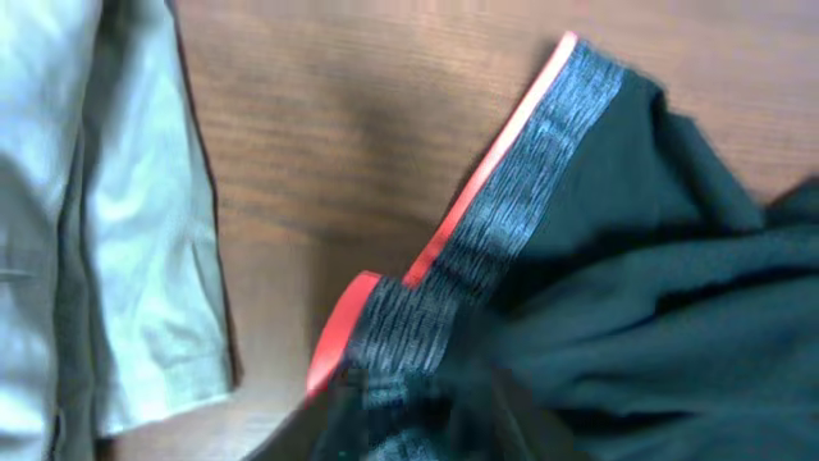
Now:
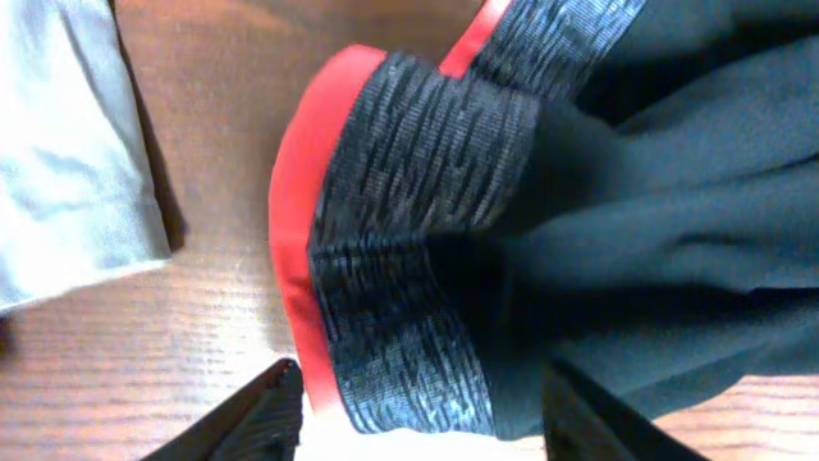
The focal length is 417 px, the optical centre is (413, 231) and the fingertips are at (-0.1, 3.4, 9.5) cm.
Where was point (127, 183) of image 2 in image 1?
[216, 344]
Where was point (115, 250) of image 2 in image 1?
[206, 387]
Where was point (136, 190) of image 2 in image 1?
[221, 348]
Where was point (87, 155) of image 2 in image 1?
[196, 326]
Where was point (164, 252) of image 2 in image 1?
[230, 388]
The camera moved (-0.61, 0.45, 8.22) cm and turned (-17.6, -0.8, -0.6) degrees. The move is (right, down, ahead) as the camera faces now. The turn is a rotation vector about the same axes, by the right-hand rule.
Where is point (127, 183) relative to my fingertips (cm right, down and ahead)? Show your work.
Match in image 1: (216, 344)
Lens distortion: small
Without the rotation = (216, 344) rotated by (17.6, 0.8, 0.6) degrees = (229, 211)
Disparity in x = 229 - 127 = 102 px
Pixels from centre = 229 - 413 = -184 px
Depth = (focal length * move right - pixels from centre * move ahead) / disparity = (417 * (-0.61) - (-184) * 8.22) / 102 = (-254.37 - (-1512.48)) / 102 = 1258.11 / 102 = 12.3 cm
Right of the camera = (x - centre x) * depth / focal length = (127 - 413) * 12.3 / 417 = -8.4 cm
Down from the camera = (y - centre y) * depth / focal length = (183 - 231) * 12.3 / 417 = -1.4 cm
Offset = (right, down, depth) - fingertips = (-8.4, -1.4, 12.3) - (-0.1, 3.4, 9.5) = (-8.3, -4.8, 2.8) cm
Would the fingertips close on that exact spot? no
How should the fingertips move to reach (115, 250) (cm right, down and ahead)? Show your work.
Match in image 1: (206, 387)
Lens distortion: small
Without the rotation = (206, 387) rotated by (17.6, 0.8, 0.6) degrees = (225, 250)
Disparity in x = 225 - 115 = 110 px
Pixels from centre = 225 - 413 = -188 px
Depth = (focal length * move right - pixels from centre * move ahead) / disparity = (417 * (-0.61) - (-188) * 8.22) / 110 = (-254.37 - (-1545.36)) / 110 = 1290.99 / 110 = 11.7 cm
Right of the camera = (x - centre x) * depth / focal length = (115 - 413) * 11.7 / 417 = -8.4 cm
Down from the camera = (y - centre y) * depth / focal length = (250 - 231) * 11.7 / 417 = 0.5 cm
Offset = (right, down, depth) - fingertips = (-8.4, 0.5, 11.7) - (-0.1, 3.4, 9.5) = (-8.3, -2.9, 2.2) cm
Would the fingertips close on that exact spot? no
